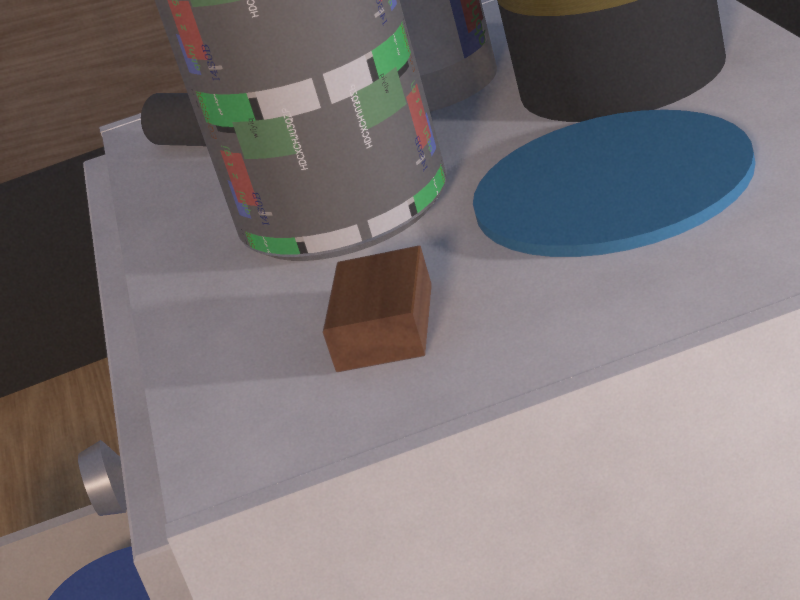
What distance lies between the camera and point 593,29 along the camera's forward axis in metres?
0.500

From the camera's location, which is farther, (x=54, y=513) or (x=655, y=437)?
(x=54, y=513)

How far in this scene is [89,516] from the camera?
2.314ft

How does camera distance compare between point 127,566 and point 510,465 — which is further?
point 127,566

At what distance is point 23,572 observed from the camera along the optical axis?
0.710 metres

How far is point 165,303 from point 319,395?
9.4cm

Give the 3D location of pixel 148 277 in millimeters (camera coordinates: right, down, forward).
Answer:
(-85, -8, 504)

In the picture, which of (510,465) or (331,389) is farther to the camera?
(331,389)

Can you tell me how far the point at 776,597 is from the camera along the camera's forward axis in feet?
1.401

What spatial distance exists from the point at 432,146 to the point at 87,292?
24.29 inches

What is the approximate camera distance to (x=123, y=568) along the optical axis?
66.4 cm

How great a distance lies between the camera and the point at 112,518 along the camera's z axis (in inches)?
27.91

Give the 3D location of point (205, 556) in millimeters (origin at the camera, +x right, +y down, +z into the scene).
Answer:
(-49, 65, 375)

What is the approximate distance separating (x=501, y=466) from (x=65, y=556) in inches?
15.16

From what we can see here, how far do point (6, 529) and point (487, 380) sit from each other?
0.602 m

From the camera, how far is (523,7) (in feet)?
1.671

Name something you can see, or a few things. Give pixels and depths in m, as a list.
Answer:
- block (378, 309): 0.413 m

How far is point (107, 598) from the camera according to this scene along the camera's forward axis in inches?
25.53
